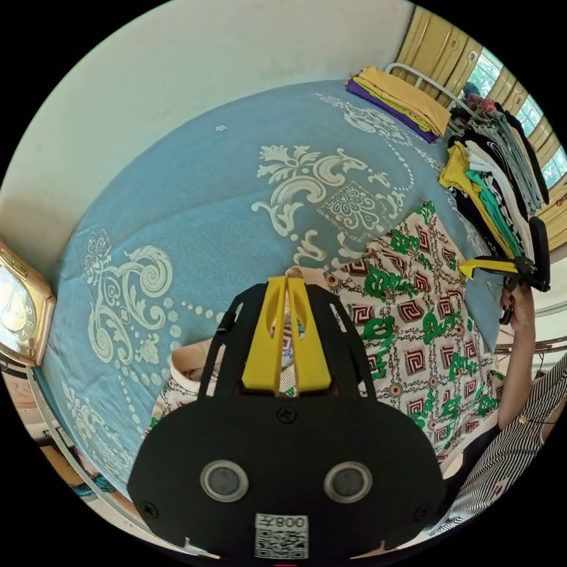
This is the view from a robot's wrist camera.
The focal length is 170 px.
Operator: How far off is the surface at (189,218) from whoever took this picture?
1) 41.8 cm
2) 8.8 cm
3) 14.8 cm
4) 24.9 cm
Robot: 4
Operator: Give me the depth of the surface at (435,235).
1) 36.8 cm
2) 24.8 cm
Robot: 2
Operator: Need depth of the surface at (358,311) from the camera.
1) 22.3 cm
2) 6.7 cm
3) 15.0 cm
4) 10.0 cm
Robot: 1
